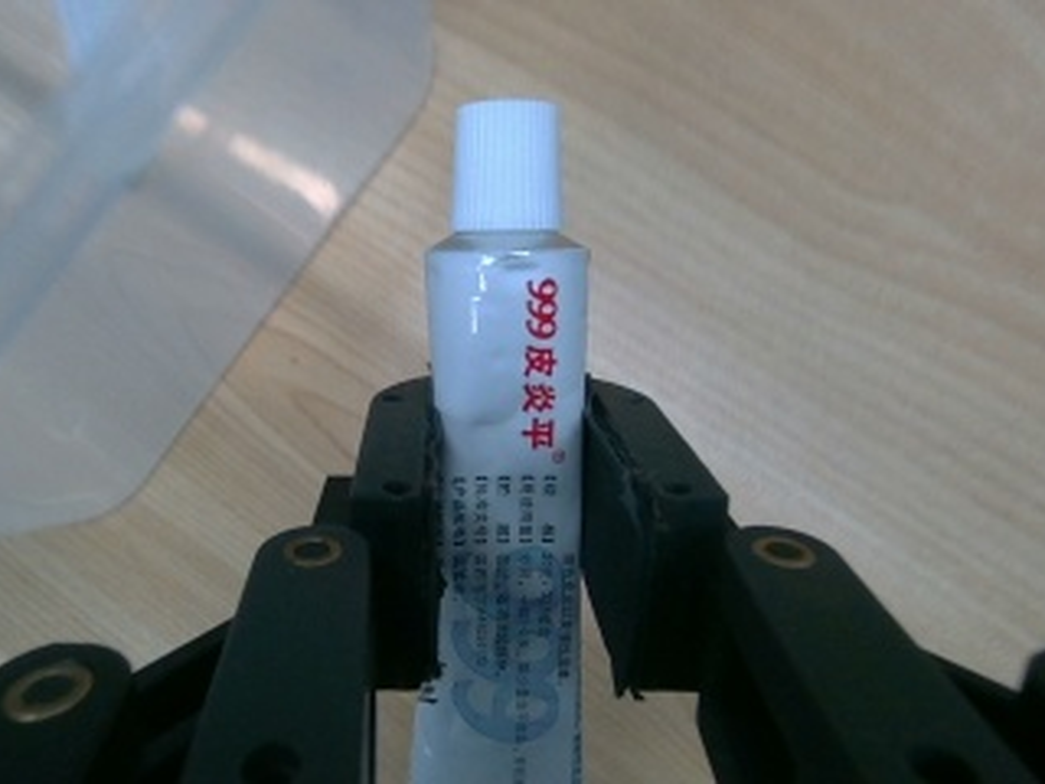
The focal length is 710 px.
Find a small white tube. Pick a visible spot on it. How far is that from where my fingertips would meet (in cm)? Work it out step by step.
Where the fingertips would meet: at (501, 446), depth ≈ 11.2 cm
Small white tube: at (498, 726), depth ≈ 9.5 cm
Ahead = object depth − fingertip depth = 9.5 − 11.2 = -1.7 cm
Right of the fingertips ≈ -0.2 cm
Down from the fingertips ≈ 3.6 cm
Distance = √(ahead² + right² + down²) = √((-1.7)² + (-0.2)² + 3.6²) = 4.0 cm
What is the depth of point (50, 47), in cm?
19.9
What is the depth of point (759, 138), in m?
0.186
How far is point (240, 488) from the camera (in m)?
0.183
